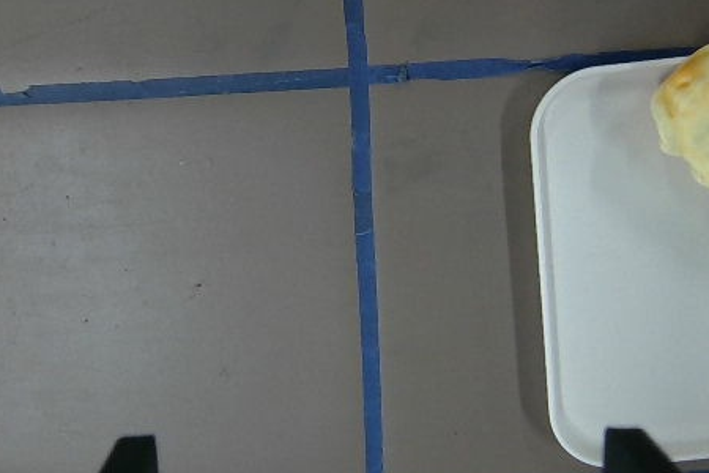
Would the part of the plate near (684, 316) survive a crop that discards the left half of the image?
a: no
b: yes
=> b
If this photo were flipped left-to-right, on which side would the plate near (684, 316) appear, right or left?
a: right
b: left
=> b
